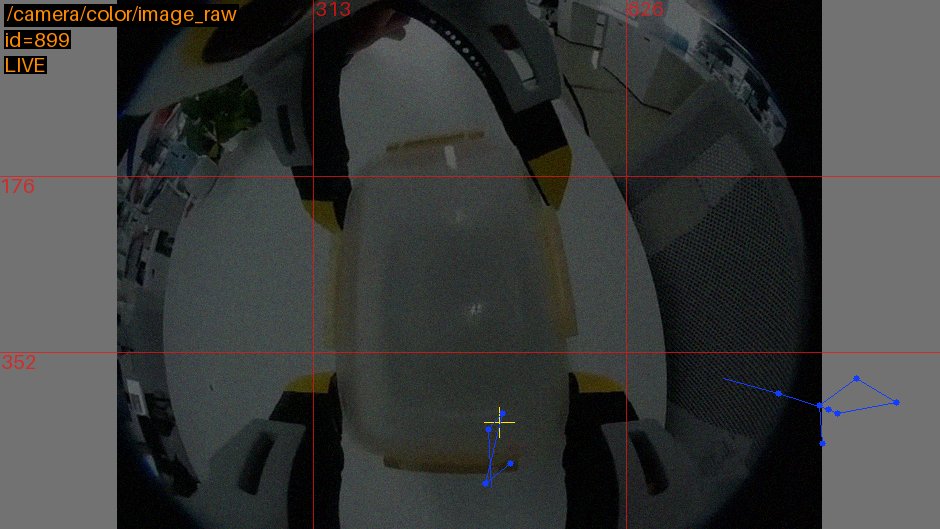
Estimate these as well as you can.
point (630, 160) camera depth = 17.2cm
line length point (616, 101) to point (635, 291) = 214.3cm
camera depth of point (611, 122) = 120.3cm
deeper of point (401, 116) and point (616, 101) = point (616, 101)
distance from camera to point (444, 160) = 13.1cm
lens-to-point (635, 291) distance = 16.0cm
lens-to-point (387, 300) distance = 11.9cm
